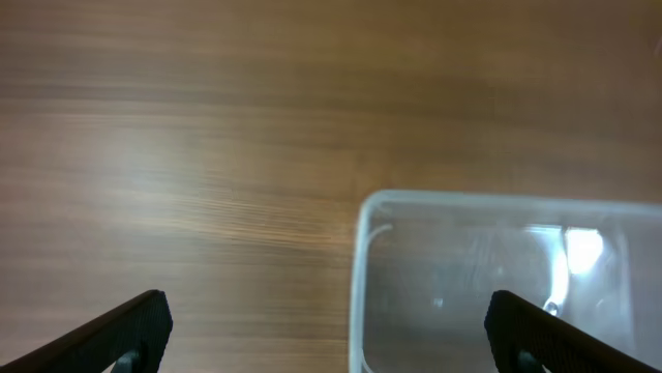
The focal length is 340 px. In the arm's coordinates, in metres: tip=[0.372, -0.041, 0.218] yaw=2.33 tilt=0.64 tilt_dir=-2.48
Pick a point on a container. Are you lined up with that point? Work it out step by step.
Container: at (451, 247)
Spot straight below the gripper: (312, 265)
Gap right in the image ≈ 0.141 m
Gap up in the image ≈ 0.019 m
Image right, in the arm's axes = (cos(yaw), sin(yaw)) = (cos(2.33), sin(2.33)) = (-0.688, 0.725)
Image up, in the arm's axes = (-sin(yaw), cos(yaw)) = (-0.725, -0.688)
Move = gap right × image right + gap up × image up = 0.141 × (-0.688, 0.725) + 0.019 × (-0.725, -0.688) = (-0.111, 0.089) m
New position = tip + move = (0.372, -0.041) + (-0.111, 0.089) = (0.261, 0.048) m
Distance to move = √((-0.111)² + 0.089²) = 0.142 m
Lined up (within 0.02 m)? 0.142 ≥ 0.02, so no
